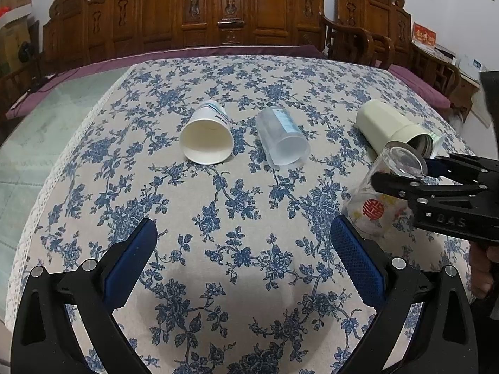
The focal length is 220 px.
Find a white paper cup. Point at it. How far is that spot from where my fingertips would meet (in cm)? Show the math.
Where the fingertips would meet: pixel (244, 214), depth: about 13.1 cm
White paper cup: pixel (206, 139), depth: about 27.3 cm
Forward = object depth - fingertip depth = 27.3 - 13.1 = 14.2 cm
Right of the fingertips: about -4.8 cm
Down from the fingertips: about -5.9 cm
Distance = sqrt(forward^2 + right^2 + down^2) = sqrt(14.2^2 + (-4.8)^2 + (-5.9)^2) = 16.1 cm
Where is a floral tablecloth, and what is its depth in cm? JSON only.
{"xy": [245, 206], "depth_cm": 24.4}
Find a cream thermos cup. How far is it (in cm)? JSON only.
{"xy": [394, 127], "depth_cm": 25.2}
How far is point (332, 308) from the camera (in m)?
0.155
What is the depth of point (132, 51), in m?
1.135
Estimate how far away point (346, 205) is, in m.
0.245
